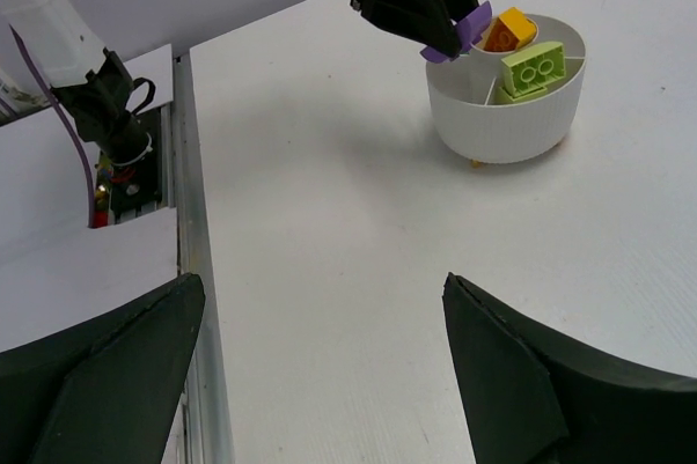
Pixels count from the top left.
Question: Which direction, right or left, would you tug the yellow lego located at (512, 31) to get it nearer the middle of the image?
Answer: Left

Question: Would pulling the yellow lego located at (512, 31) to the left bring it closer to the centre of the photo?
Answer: Yes

